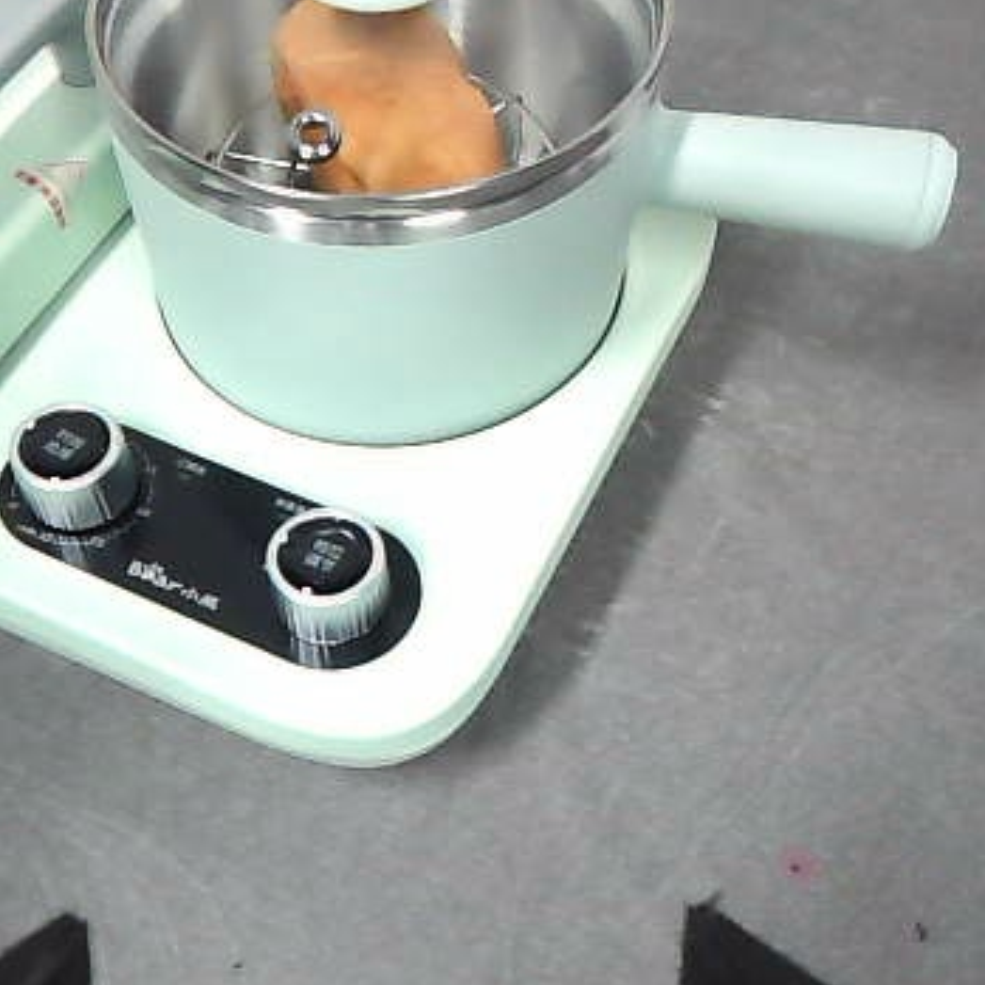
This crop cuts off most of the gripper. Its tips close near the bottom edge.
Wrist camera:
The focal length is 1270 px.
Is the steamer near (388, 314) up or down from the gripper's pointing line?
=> up
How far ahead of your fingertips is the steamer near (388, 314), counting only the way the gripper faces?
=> 24.4 centimetres
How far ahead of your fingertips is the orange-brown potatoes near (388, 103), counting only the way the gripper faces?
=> 27.2 centimetres
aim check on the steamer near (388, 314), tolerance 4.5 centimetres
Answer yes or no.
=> yes
